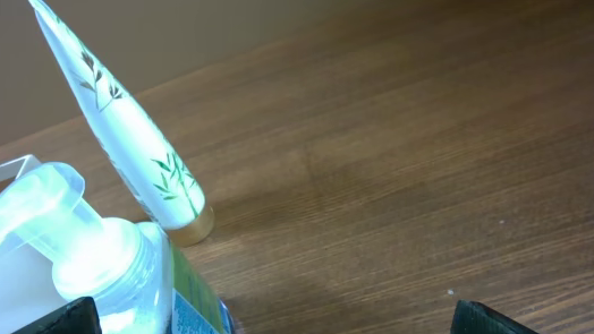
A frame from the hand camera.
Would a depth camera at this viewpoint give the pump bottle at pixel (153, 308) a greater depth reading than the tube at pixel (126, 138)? No.
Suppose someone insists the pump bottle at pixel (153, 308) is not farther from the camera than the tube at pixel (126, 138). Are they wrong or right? Right.
